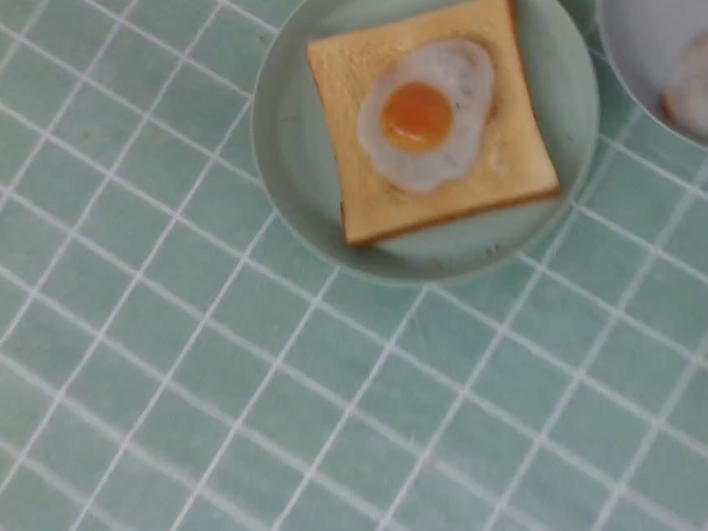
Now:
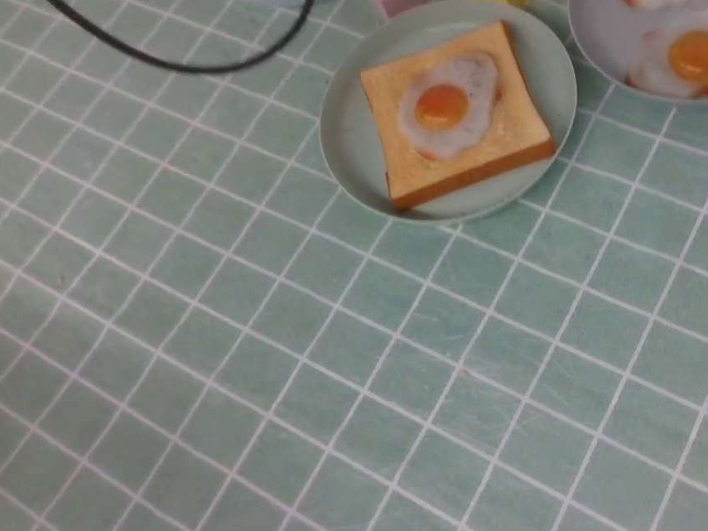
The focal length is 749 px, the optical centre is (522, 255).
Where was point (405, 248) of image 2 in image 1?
[363, 296]
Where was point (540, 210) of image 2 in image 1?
[534, 267]
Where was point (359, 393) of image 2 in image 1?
[304, 474]
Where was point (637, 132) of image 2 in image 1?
[666, 177]
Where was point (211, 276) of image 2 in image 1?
[120, 301]
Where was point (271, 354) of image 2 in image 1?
[197, 417]
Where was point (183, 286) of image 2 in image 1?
[87, 309]
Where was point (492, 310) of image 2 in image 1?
[467, 389]
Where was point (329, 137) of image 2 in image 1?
[266, 133]
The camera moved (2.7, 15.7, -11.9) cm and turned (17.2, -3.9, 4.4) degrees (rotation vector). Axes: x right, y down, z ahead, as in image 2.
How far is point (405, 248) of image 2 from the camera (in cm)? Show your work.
Same point in image 1: (363, 296)
Lens distortion: small
With the camera's turn undone = (363, 296) rotated by (-17.2, 3.9, -4.4) degrees = (420, 542)
Shift in y = 542 - 248 = 294 px
Pixels from centre = 542 - 255 = 287 px
Depth = (focal length * move down - pixels from centre * move ahead) / shift = (749 * 15.7 - 287 * (-11.9)) / 294 = (11759.3 - (-3415.3)) / 294 = 15174.6 / 294 = 51.6 cm
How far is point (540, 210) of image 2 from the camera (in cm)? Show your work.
Same point in image 1: (534, 267)
Lens distortion: small
With the camera's turn undone = (534, 267) rotated by (-17.2, 3.9, -4.4) degrees = (597, 497)
Shift in y = 497 - 210 = 287 px
Pixels from centre = 497 - 255 = 242 px
Depth = (focal length * move down - pixels from centre * move ahead) / shift = (749 * 15.7 - 242 * (-11.9)) / 287 = (11759.3 - (-2879.8)) / 287 = 14639.1 / 287 = 51.0 cm
